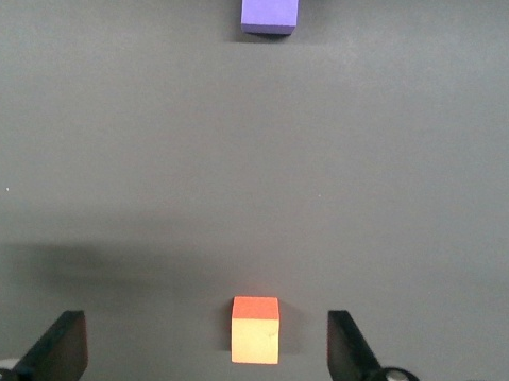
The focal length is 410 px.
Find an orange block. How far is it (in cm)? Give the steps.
Position in the image: (255, 345)
Endpoints: (255, 297), (255, 363)
Span in pixels = 363 - 297 = 66 px
Physical span ≈ 8.3 cm
Depth = focal length * physical span / span in pixels = 410 * 8.3 / 66 = 51.6 cm
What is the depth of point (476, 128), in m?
0.514
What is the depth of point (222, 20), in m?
0.511
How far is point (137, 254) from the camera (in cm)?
57.7
